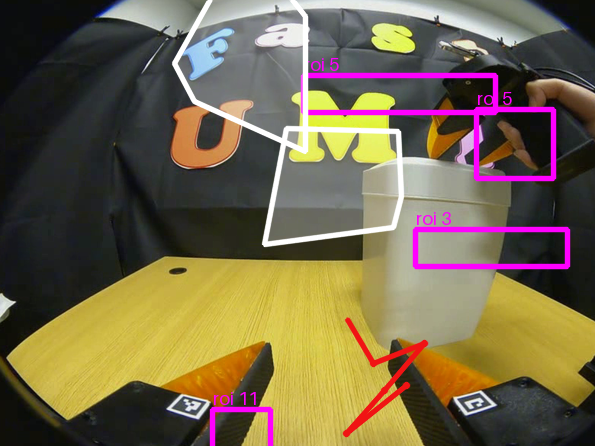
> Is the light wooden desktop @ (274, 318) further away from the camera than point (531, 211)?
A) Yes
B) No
B
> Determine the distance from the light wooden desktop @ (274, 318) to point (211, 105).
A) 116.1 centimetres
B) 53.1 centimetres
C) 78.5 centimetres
C
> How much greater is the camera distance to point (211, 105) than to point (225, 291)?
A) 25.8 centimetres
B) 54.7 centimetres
A
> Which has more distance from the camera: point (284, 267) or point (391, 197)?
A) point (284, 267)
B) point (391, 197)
A
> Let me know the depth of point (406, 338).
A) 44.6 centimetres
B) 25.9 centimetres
B
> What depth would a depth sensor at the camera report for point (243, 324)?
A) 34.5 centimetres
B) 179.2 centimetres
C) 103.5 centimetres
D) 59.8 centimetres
A
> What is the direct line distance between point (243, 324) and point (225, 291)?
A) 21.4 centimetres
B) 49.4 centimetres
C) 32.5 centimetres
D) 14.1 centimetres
D
